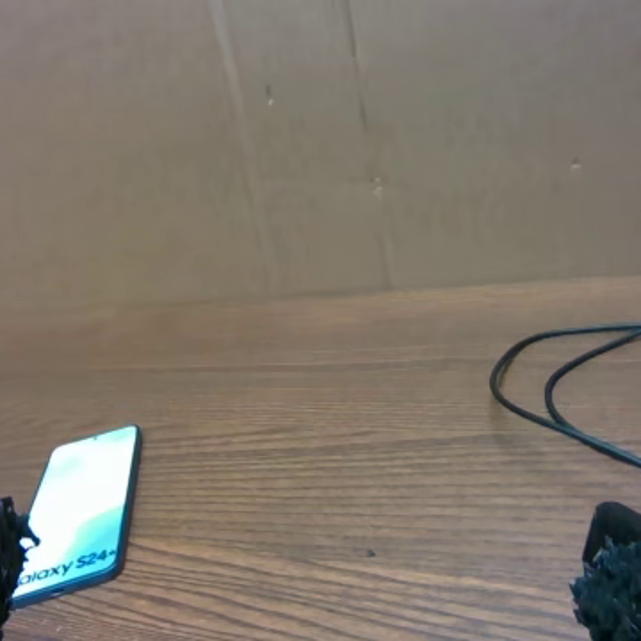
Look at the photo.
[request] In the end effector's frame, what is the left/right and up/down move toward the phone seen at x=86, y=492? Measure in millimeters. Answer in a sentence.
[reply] To line the gripper up with the phone seen at x=86, y=492 in its own frame, it should move 162 millimeters to the left and 217 millimeters down.
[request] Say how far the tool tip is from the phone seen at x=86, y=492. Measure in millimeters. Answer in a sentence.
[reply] The phone seen at x=86, y=492 is located 370 millimeters from the end effector's fingertips.
